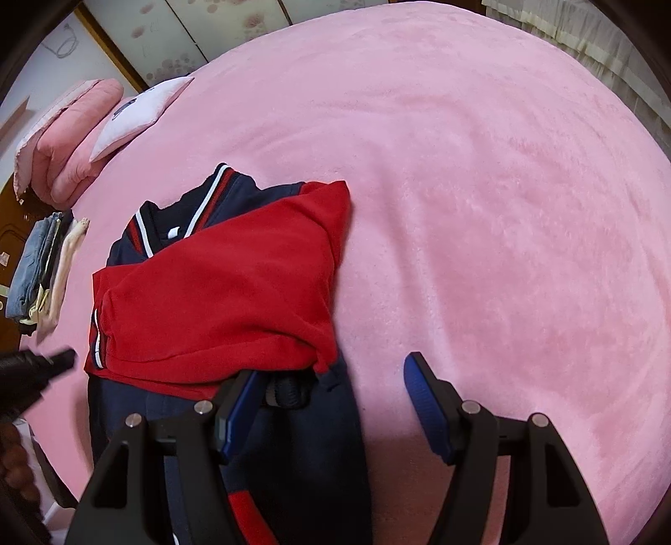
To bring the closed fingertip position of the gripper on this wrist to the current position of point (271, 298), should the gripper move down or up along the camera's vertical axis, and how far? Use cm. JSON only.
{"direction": "up", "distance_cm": 3.3}

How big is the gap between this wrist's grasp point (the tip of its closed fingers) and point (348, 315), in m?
0.02

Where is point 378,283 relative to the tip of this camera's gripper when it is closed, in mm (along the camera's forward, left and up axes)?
(4, -21, 39)

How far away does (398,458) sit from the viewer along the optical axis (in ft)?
0.32

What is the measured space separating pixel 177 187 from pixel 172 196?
15mm

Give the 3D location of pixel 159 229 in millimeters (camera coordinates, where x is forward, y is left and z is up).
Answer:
(198, 167, 57)

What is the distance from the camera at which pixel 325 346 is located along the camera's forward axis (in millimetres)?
112

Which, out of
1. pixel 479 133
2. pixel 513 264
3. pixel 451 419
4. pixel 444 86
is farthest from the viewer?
pixel 444 86

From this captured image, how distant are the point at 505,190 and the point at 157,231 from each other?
286 mm

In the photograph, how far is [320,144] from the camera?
0.19 meters

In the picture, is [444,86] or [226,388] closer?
[226,388]

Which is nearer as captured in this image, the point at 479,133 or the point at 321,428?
the point at 321,428

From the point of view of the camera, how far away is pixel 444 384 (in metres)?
0.09

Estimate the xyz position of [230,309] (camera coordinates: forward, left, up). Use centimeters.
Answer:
(11.1, 4.9, -0.9)

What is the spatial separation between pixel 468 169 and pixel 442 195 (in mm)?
32

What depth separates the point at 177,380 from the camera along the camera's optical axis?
0.12 m

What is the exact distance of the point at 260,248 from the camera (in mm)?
128

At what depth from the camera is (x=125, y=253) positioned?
19.0 cm

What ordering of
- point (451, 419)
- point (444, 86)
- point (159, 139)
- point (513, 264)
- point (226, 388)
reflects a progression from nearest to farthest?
point (451, 419), point (226, 388), point (513, 264), point (444, 86), point (159, 139)

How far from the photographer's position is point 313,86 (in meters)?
0.25

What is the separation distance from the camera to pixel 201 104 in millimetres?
383

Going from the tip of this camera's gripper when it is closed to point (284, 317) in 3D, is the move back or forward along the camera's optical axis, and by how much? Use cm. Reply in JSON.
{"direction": "back", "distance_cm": 2.1}

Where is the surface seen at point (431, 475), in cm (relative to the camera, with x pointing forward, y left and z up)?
(9.1, -4.4, -8.6)

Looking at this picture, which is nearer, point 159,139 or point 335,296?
point 335,296

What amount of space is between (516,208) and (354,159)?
4.60 inches

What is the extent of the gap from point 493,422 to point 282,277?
0.10 m

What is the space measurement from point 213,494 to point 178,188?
0.30 m
